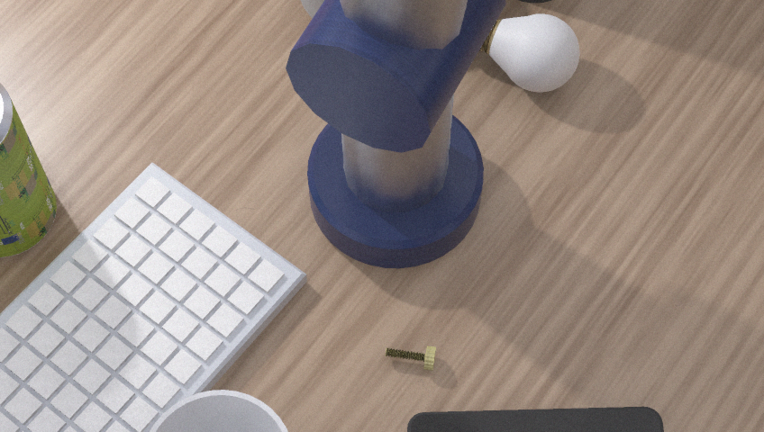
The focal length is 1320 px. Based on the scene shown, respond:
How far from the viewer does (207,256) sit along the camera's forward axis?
0.816 meters

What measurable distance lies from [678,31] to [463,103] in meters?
0.163

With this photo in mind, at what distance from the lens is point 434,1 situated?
2.030 ft

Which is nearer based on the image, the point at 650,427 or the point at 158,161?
the point at 650,427

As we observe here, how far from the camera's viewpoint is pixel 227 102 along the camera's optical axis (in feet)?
2.916

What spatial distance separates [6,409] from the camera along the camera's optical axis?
0.770m

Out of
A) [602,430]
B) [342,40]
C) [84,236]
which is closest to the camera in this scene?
[342,40]

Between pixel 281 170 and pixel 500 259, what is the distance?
15.5 cm

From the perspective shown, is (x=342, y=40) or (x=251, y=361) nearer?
(x=342, y=40)

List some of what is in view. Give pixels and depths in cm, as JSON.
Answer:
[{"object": "bulb", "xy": [534, 50], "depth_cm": 85.1}]

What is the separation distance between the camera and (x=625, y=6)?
92.5cm

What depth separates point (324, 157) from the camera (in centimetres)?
82.8

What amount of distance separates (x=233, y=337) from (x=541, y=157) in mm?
236

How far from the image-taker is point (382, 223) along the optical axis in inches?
31.74

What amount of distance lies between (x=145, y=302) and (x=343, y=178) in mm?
144

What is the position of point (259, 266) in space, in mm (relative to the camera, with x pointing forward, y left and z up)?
(813, 76, -31)

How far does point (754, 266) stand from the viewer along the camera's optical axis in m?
0.831

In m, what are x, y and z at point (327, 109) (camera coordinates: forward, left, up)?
(0.705, 0.029, 0.057)
